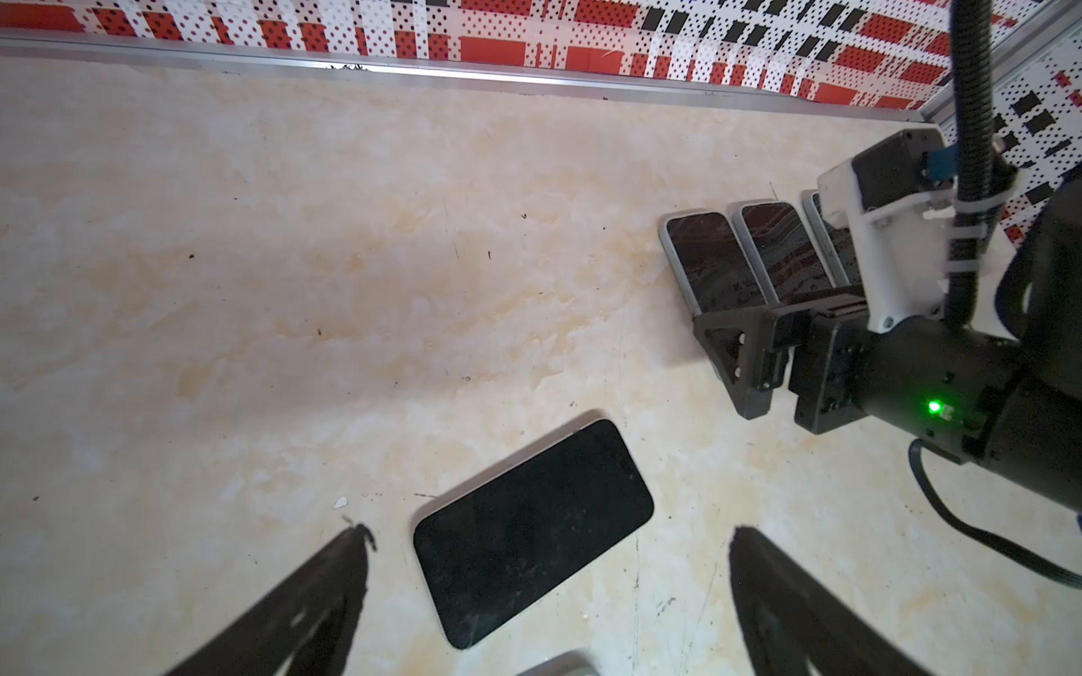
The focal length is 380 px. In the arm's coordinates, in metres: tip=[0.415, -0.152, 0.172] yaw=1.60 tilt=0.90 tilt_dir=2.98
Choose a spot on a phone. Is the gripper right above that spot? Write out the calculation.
Phone: at (520, 533)
Going straight down, the gripper lands at: (486, 530)
Offset right in the image ≈ 0.021 m
Offset up in the image ≈ -0.002 m
Image right, in the arm's axes = (cos(yaw), sin(yaw)) = (cos(1.60), sin(1.60)) = (-0.029, 1.000)
Image up, in the arm's axes = (-sin(yaw), cos(yaw)) = (-1.000, -0.029)
Move = offset right · image right + offset up · image up = 0.021 · (-0.029, 1.000) + (-0.002) · (-1.000, -0.029) = (0.001, 0.021) m
New position = tip + move = (0.415, -0.152) + (0.001, 0.021) = (0.416, -0.131) m
Length of the move = √(0.001² + 0.021²) = 0.021 m
Lined up (within 0.02 m)? 0.021 ≥ 0.02, so no
